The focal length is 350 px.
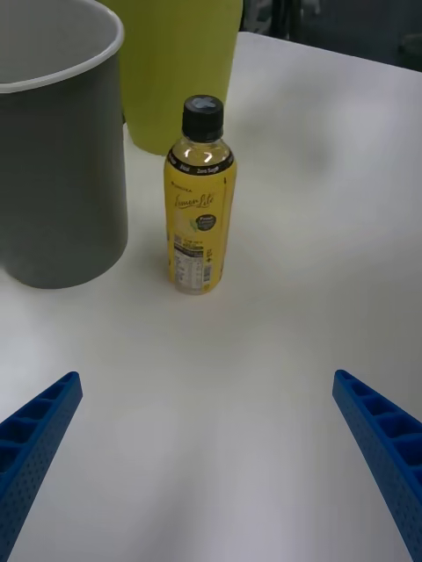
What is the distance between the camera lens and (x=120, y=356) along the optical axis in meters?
0.351

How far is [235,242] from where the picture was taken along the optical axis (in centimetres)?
45.5

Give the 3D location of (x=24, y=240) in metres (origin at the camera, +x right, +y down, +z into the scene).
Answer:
(-0.174, -0.040, 0.321)

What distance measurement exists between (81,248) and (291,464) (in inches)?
11.37

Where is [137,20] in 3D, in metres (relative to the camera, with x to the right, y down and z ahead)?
(-0.084, -0.307, 0.399)

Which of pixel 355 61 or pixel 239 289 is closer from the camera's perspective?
pixel 239 289

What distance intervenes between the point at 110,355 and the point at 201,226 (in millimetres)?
161

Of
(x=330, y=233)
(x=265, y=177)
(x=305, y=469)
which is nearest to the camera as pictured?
(x=305, y=469)

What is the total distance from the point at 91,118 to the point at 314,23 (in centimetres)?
353.9

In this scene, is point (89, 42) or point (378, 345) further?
point (378, 345)

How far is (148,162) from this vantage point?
54.8cm

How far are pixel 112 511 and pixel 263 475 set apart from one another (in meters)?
0.127

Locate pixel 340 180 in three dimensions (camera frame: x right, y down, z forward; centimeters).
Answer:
(20.9, -16.4, 54.9)

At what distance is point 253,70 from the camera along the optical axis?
0.776 metres

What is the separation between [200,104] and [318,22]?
3.554 metres

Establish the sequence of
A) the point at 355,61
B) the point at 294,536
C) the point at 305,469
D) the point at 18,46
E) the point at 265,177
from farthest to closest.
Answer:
1. the point at 355,61
2. the point at 265,177
3. the point at 18,46
4. the point at 305,469
5. the point at 294,536

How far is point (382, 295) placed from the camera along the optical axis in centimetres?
41.8

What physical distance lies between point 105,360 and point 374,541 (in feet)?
0.916

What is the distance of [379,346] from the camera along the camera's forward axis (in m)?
0.376

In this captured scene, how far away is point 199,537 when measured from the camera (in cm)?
26.6

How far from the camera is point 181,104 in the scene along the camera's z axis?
0.489 meters

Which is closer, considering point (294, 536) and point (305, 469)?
point (294, 536)

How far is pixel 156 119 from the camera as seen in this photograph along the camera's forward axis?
1.679ft
